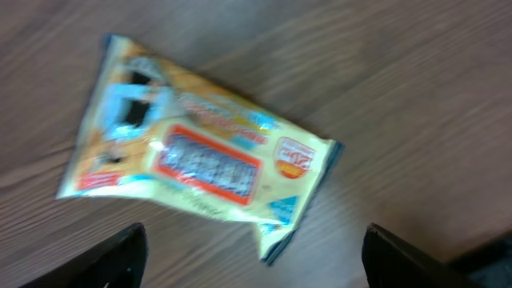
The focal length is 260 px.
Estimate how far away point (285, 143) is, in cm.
24.1
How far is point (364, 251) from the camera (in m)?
0.094
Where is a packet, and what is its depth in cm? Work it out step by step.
Location: (184, 148)
Opposite edges: (85, 115), (317, 187)
Size in pixels = sqrt((317 - 85)^2 + (187 - 115)^2) = 243 px
Actual size ≈ 23.2 cm
Depth = focal length * actual size / size in pixels = 260 * 23.2 / 243 = 24.8 cm
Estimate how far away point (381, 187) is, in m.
0.292
